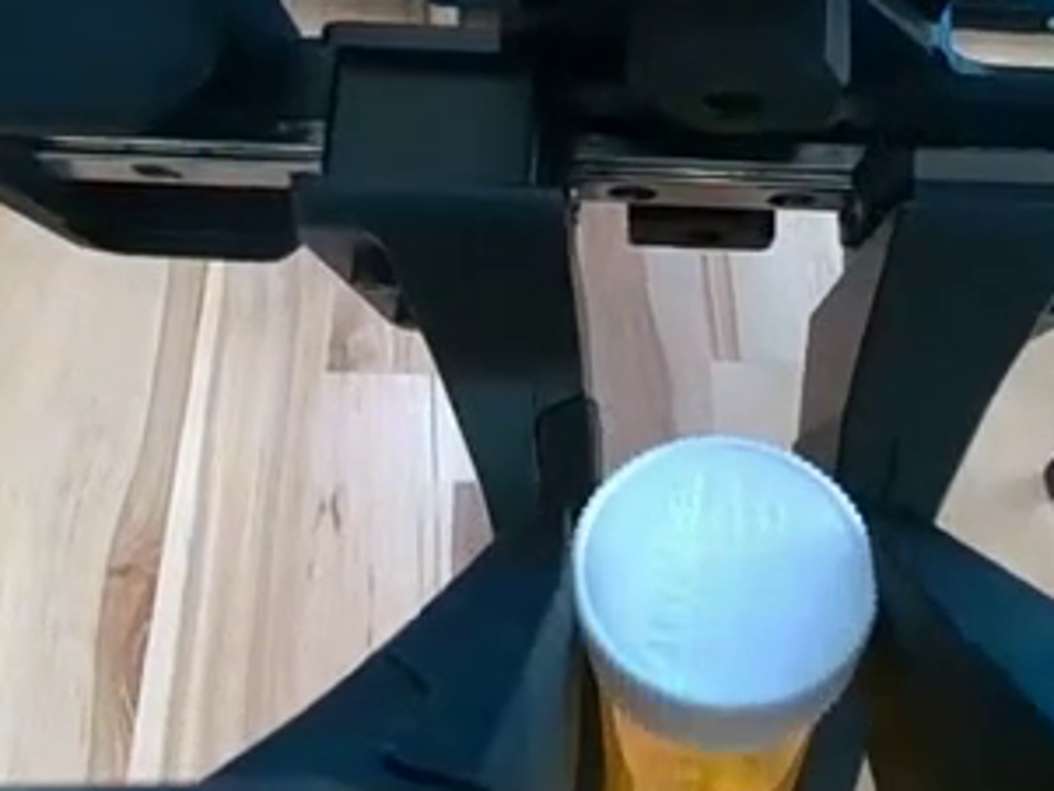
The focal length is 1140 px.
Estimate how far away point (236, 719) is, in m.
0.33
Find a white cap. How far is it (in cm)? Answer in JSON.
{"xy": [723, 565], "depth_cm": 9.5}
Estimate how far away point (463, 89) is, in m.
0.13
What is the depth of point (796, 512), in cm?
9.8
